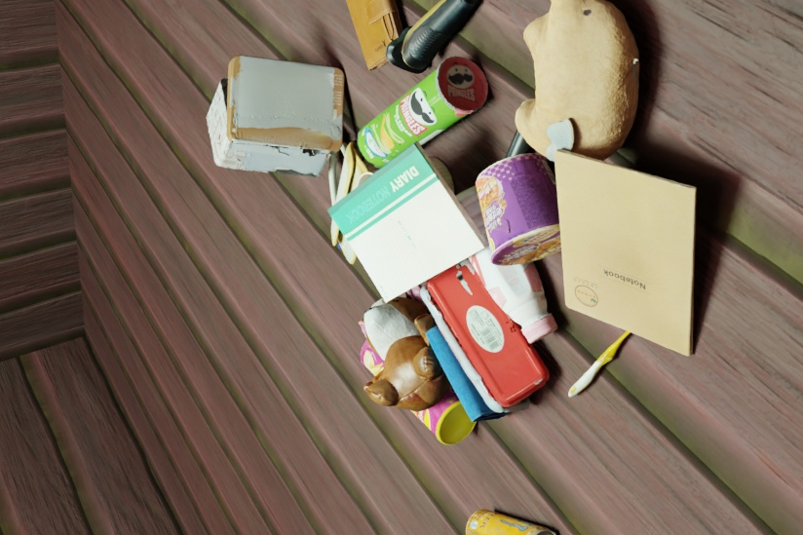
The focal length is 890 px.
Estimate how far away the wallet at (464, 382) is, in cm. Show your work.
Edge pixels: (425, 331), (494, 418)
Real size parallel to the image plane ≈ 14.7 cm
Size in the image = sqrt((494 - 425)^2 + (418 - 331)^2) = 111 px
Distance from the camera = focal length * real size / size in the image = 890 * 14.7 / 111 = 117.9 cm
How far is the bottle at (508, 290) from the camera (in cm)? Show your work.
Edge pixels: (484, 248), (541, 338)
Real size parallel to the image plane ≈ 13.0 cm
Size in the image = sqrt((541 - 484)^2 + (338 - 248)^2) = 107 px
Distance from the camera = focal length * real size / size in the image = 890 * 13.0 / 107 = 108.1 cm
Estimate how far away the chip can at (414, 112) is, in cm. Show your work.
Edge pixels: (366, 162), (480, 67)
Real size parallel to the image plane ≈ 19.2 cm
Size in the image = sqrt((480 - 366)^2 + (162 - 67)^2) = 148 px
Distance from the camera = focal length * real size / size in the image = 890 * 19.2 / 148 = 115.5 cm
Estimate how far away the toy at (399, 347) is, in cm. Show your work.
Edge pixels: (406, 296), (406, 410)
Real size parallel to the image plane ≈ 16.1 cm
Size in the image = 410 - 296 = 114 px
Distance from the camera = focal length * real size / size in the image = 890 * 16.1 / 114 = 125.7 cm
